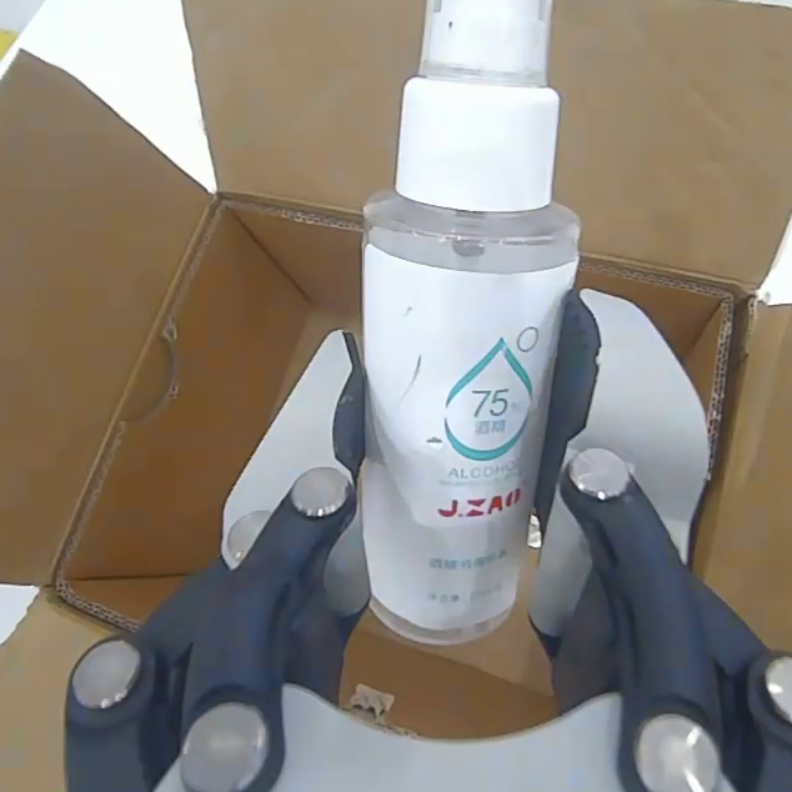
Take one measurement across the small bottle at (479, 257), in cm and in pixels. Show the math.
Physical span ≈ 3.8 cm
Opposite edges: (363, 254), (576, 260)
Span in the image = √((576 − 363)² + (260 − 254)²) = 213 px
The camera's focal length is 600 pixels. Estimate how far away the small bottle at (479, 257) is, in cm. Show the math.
Distance = focal length × physical span / span in the image = 600 × 3.8 / 213 = 10.7 cm
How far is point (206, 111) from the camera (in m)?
0.32
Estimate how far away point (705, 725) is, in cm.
6.1
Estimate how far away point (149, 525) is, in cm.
34.8
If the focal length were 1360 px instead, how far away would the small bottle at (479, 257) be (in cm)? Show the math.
Distance = focal length × physical span / span in the image = 1360 × 3.8 / 213 = 24.3 cm
